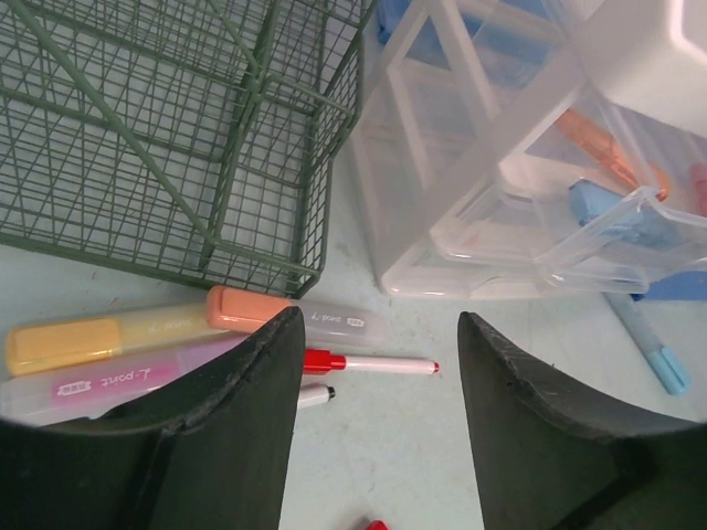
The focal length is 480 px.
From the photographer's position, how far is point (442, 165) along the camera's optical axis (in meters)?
0.30

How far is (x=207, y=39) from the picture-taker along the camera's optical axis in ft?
1.27

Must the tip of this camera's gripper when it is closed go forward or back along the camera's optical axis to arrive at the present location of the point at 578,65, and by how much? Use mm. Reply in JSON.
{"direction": "forward", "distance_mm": 48}

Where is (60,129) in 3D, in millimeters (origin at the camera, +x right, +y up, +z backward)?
(-177, 82, -296)

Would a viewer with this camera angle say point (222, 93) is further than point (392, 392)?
Yes

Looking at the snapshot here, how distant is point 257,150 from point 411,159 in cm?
11.9

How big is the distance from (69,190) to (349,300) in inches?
7.09

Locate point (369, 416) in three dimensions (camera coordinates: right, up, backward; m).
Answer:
(0.010, -0.094, -0.293)

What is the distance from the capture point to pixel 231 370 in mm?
98

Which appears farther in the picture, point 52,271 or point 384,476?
point 384,476

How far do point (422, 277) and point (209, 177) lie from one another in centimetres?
16.3

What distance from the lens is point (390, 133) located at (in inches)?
13.17

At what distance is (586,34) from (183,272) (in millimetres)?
241

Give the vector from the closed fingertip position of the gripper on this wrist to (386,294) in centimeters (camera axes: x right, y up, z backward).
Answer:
(1.6, -0.3, -19.4)

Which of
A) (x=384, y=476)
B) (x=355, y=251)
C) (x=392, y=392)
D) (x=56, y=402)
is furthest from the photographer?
(x=355, y=251)

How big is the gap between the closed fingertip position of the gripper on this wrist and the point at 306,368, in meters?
0.14

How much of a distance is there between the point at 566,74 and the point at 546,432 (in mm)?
186

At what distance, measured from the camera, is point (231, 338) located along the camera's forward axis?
0.26m

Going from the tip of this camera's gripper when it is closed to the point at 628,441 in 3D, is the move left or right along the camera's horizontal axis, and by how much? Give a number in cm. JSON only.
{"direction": "right", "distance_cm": 1.8}

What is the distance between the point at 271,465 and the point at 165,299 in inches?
7.45

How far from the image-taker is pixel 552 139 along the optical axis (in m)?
0.27

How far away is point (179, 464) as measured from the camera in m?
0.06

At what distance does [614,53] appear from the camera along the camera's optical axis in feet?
0.60

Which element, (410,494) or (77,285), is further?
(410,494)

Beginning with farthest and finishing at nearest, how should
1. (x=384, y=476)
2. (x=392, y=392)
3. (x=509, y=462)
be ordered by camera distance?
(x=392, y=392) > (x=384, y=476) > (x=509, y=462)

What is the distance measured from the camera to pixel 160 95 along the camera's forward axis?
0.34 m

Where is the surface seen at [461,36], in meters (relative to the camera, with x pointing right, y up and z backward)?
(0.064, 0.134, -0.274)
